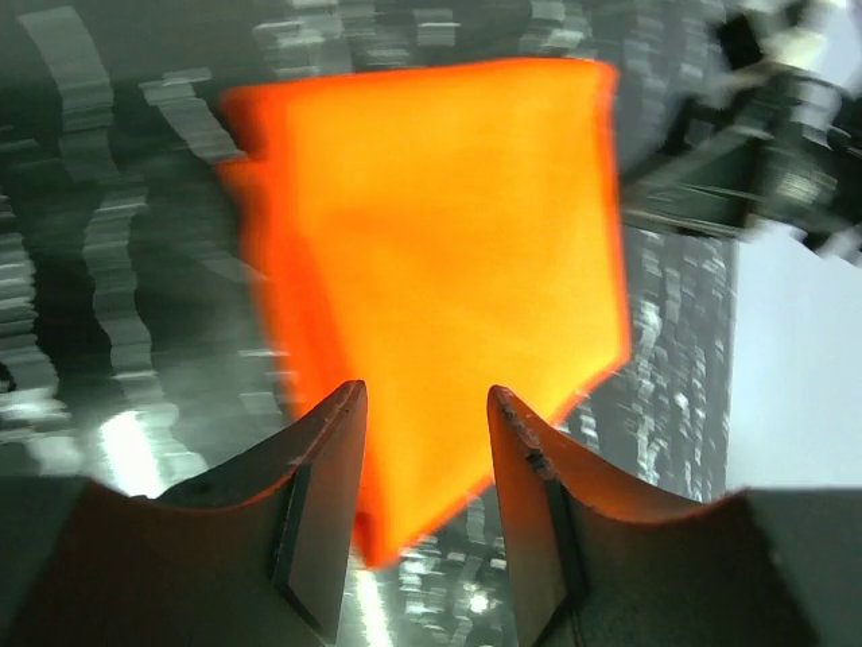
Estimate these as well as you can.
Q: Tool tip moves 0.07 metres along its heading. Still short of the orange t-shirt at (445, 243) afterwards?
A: yes
